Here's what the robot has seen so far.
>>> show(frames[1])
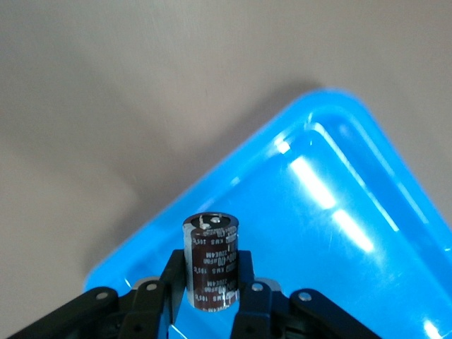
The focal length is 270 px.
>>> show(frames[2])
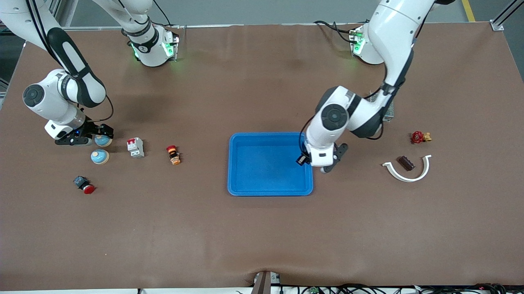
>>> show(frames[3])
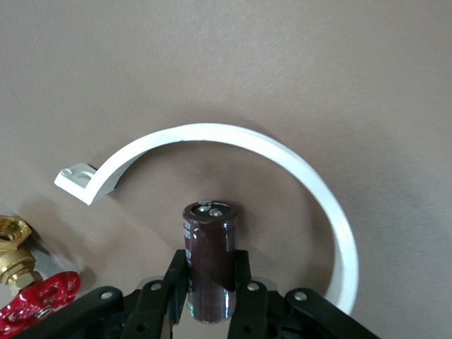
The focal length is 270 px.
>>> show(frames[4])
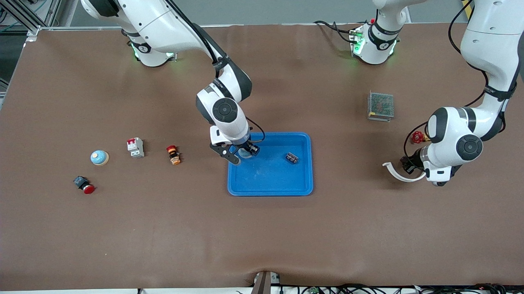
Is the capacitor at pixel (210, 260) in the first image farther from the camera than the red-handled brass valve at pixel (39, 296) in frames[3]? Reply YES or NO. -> NO
